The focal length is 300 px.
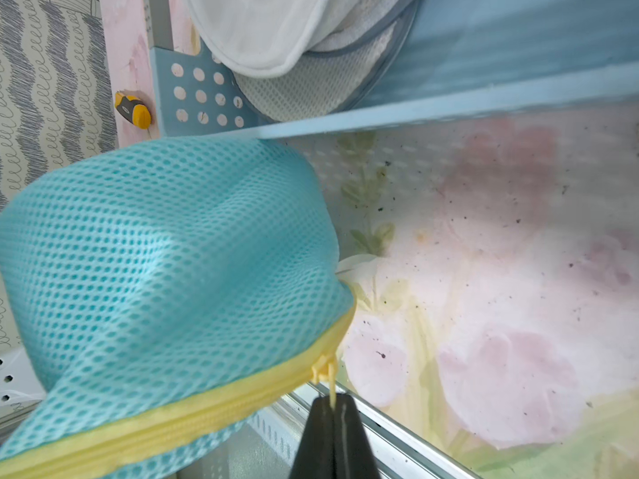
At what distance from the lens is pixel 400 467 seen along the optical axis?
22.8 cm

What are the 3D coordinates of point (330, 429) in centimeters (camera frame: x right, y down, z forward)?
(0.3, 4.6, 7.7)

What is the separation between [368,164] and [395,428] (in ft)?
0.610

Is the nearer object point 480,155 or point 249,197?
point 249,197

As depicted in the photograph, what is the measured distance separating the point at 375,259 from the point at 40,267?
175 millimetres

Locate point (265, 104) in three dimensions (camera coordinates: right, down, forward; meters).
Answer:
(-0.040, -0.095, 0.228)

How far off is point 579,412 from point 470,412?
0.185ft

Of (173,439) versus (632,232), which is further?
(632,232)

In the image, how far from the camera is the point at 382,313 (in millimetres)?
217

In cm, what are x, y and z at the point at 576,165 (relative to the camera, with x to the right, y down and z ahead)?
(11.6, -3.1, 13.0)

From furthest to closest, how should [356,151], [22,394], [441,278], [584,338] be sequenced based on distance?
[22,394], [356,151], [441,278], [584,338]

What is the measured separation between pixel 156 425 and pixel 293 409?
0.265 meters

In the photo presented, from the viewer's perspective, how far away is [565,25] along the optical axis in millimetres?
123

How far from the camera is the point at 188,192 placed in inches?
4.74

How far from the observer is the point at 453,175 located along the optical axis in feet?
0.550

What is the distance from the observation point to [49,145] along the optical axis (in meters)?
0.551

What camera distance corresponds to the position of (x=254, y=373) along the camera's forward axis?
90 millimetres

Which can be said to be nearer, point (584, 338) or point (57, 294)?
point (57, 294)

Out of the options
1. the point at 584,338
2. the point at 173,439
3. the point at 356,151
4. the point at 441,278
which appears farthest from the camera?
the point at 356,151

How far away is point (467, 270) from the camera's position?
17.0 cm

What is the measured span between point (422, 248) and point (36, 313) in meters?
0.186

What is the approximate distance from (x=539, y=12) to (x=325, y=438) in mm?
178

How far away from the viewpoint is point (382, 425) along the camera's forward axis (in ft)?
0.769
